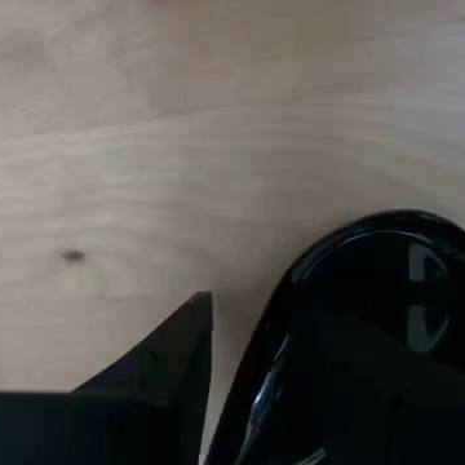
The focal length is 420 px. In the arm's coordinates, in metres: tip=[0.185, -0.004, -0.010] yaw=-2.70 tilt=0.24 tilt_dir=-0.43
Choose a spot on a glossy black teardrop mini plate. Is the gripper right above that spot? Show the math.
Glossy black teardrop mini plate: at (397, 277)
Going straight down, the gripper lands at: (250, 304)
Error right in the picture ≈ 0.036 m
Error up in the picture ≈ 0.010 m
Picture right, in the arm's axes = (cos(yaw), sin(yaw)) = (cos(-2.70), sin(-2.70)) = (-0.904, -0.427)
Picture up, in the arm's axes = (-sin(yaw), cos(yaw)) = (0.427, -0.904)
Move = error right * picture right + error up * picture up = 0.036 * (-0.904, -0.427) + 0.010 * (0.427, -0.904) = (-0.028, -0.024) m
New position = tip + move = (0.185, -0.004) + (-0.028, -0.024) = (0.157, -0.028) m
Length of the move = sqrt((-0.028)^2 + (-0.024)^2) = 0.037 m
Lined up (within 0.02 m)? 0.037 >= 0.02, so no
